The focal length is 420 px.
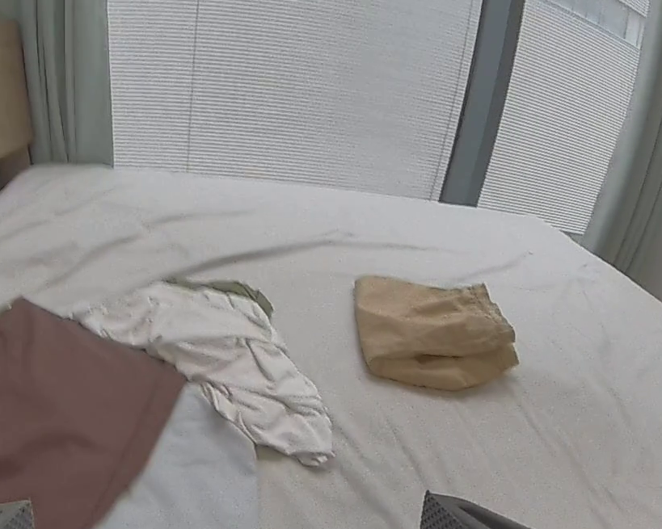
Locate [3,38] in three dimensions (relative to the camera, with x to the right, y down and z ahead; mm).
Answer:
(-860, -667, 852)

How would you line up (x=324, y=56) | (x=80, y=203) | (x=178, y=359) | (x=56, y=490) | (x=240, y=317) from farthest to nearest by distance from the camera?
(x=324, y=56), (x=80, y=203), (x=240, y=317), (x=178, y=359), (x=56, y=490)

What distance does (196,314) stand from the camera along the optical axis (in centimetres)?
50.8

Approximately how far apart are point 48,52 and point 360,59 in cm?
103.6

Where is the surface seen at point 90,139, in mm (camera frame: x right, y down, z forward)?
(-747, -421, 1165)

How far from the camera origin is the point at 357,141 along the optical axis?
1565 millimetres

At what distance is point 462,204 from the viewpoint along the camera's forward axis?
1.68 meters

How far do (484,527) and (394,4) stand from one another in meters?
1.65

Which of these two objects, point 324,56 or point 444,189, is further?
point 444,189

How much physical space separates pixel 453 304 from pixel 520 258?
63.3 centimetres

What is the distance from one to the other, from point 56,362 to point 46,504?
0.539 ft

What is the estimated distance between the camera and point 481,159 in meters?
1.61

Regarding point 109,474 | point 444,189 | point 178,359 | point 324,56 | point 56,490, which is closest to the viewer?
point 56,490

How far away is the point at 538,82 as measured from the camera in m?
1.56

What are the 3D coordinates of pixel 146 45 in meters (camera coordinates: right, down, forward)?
(-0.563, -0.735, 1.197)

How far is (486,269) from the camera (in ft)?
3.39

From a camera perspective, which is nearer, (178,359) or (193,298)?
(178,359)

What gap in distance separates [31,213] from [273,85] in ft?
3.03

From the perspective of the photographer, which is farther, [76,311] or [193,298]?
[193,298]

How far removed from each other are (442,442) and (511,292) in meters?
0.55

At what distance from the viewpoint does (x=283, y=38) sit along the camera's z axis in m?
1.33

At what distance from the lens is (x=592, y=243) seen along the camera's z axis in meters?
1.84

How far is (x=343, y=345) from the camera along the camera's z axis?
2.011 feet
